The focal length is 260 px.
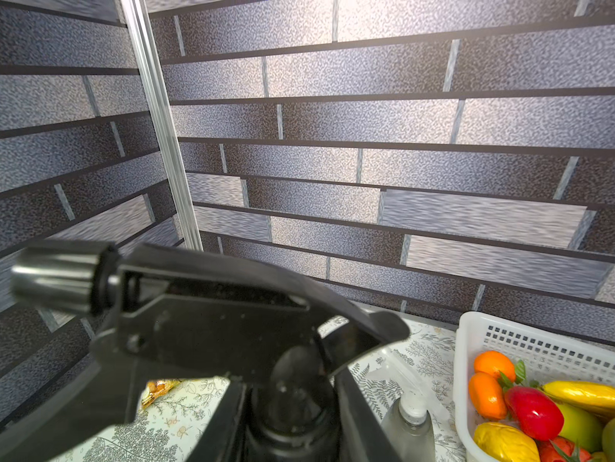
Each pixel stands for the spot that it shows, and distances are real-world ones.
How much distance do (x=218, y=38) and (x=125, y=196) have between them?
0.40 meters

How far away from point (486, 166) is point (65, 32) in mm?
822

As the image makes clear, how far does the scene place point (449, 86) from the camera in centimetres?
48.2

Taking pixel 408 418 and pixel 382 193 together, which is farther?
pixel 382 193

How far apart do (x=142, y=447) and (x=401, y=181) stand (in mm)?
674

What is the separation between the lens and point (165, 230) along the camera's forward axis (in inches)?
28.68

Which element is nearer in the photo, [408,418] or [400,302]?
[408,418]

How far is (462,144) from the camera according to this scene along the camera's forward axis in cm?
51.5

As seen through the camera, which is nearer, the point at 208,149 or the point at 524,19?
the point at 524,19

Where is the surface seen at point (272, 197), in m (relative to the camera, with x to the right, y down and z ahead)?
(-0.094, -0.083, 0.685)

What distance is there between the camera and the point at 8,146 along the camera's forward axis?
391 mm

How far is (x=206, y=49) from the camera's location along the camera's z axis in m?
0.57

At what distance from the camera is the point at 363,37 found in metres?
0.48

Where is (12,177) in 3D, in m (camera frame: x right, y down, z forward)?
(-0.496, -0.084, 0.400)

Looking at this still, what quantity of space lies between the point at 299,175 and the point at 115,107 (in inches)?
17.26

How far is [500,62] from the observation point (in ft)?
1.48

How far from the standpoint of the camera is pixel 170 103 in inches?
25.81

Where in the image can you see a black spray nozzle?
(205,312)
